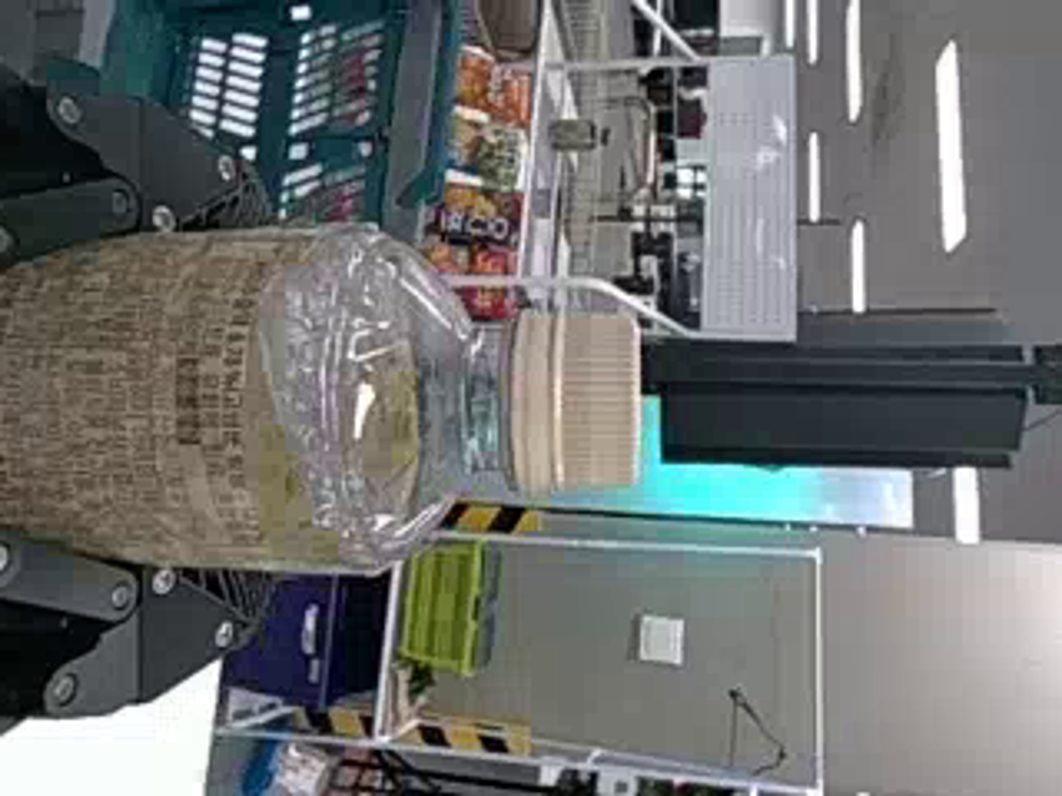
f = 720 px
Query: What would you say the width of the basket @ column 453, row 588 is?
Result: 27.0 cm.
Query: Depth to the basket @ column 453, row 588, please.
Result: 193.7 cm.
